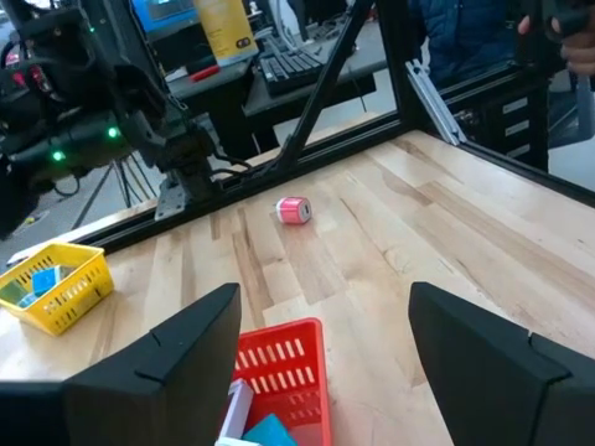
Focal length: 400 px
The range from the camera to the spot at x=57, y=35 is 33 centimeters.
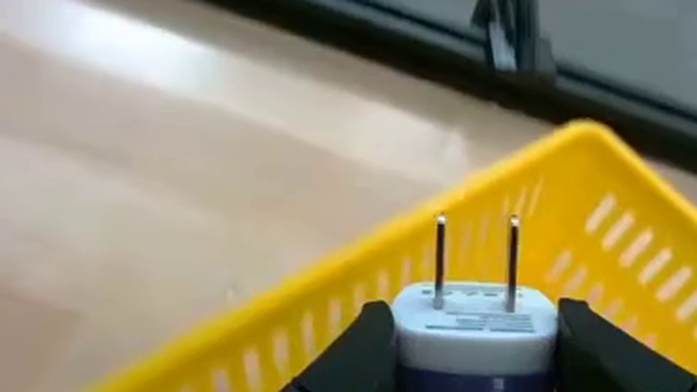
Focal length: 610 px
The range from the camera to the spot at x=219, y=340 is 12 centimeters.
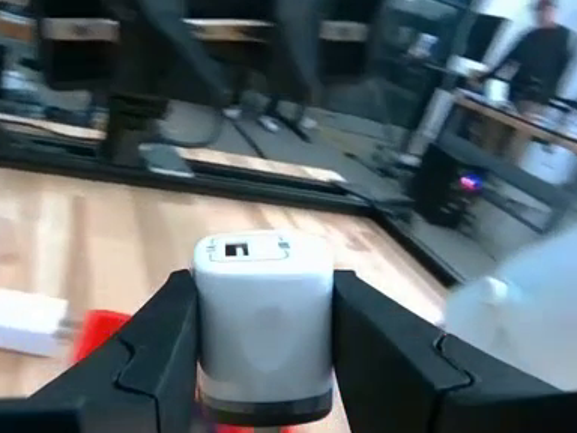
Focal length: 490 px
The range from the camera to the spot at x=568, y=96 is 408 centimeters.
